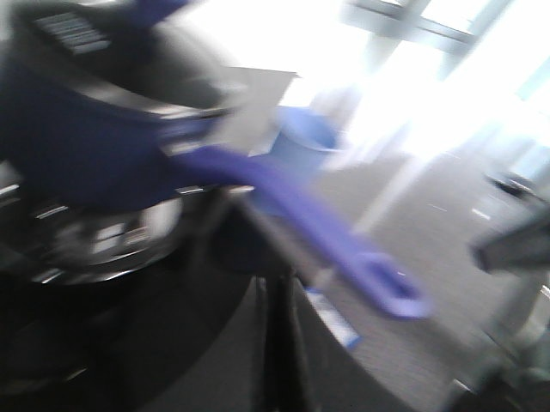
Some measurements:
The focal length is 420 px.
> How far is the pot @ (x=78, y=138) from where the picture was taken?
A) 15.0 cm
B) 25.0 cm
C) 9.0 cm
B
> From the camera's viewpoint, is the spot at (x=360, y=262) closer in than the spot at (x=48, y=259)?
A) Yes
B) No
A
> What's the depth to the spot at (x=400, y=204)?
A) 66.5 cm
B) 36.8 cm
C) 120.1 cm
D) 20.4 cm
A
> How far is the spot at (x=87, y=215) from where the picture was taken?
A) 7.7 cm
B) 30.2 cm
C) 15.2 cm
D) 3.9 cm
B
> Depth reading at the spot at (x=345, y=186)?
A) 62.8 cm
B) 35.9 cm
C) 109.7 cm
A
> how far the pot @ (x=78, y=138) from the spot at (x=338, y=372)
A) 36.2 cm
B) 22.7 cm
B
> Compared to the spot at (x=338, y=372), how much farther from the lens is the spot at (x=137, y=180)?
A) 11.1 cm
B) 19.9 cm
B
